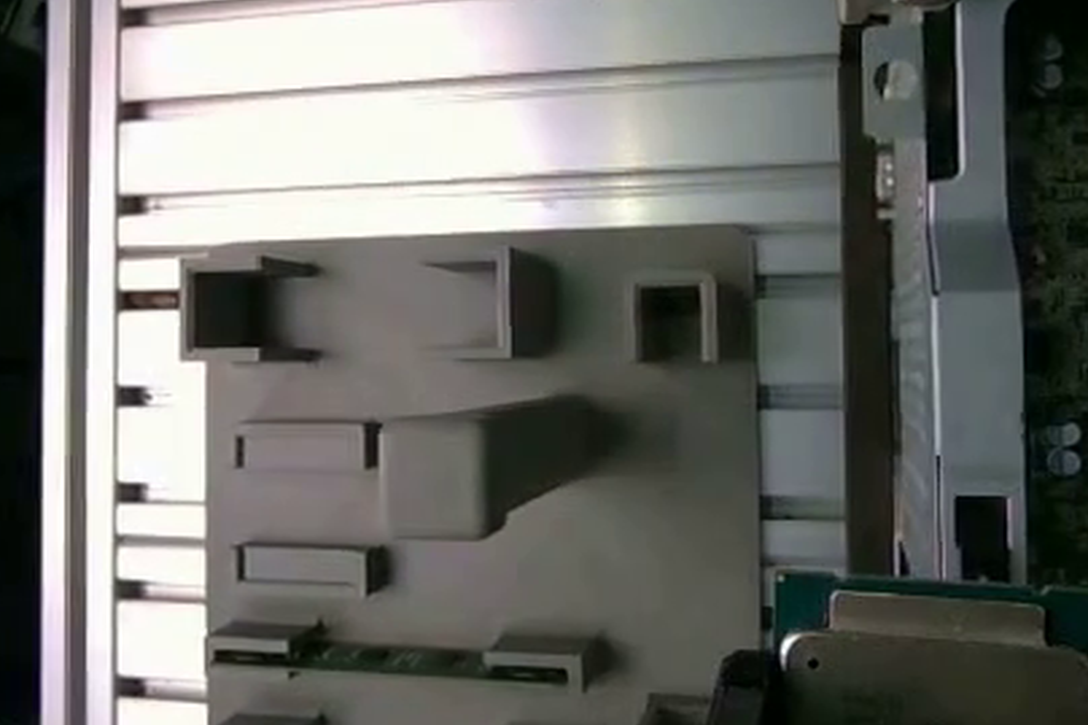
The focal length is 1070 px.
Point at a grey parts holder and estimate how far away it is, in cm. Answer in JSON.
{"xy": [486, 510], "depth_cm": 25.8}
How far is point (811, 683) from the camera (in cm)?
15.8
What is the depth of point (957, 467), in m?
0.209
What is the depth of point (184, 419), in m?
0.436
